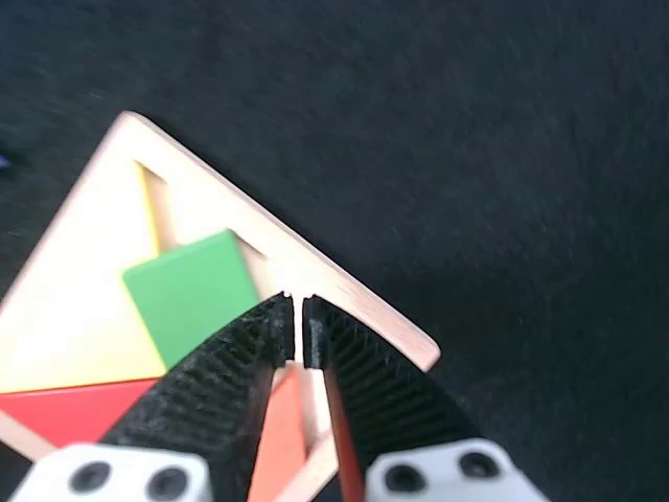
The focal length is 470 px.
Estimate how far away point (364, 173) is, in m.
0.151
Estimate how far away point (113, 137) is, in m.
0.146
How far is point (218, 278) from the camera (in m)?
0.154
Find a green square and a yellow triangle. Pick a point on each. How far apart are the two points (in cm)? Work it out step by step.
Green square: pixel (193, 293), depth ≈ 15.4 cm
Yellow triangle: pixel (63, 325), depth ≈ 15.9 cm
Offset across the image ≈ 4.6 cm
Depth offset = 15.9 - 15.4 = 0.5 cm
Distance = √(offset across the image² + depth offset²) = √(4.6² + 0.5²) = 4.6 cm
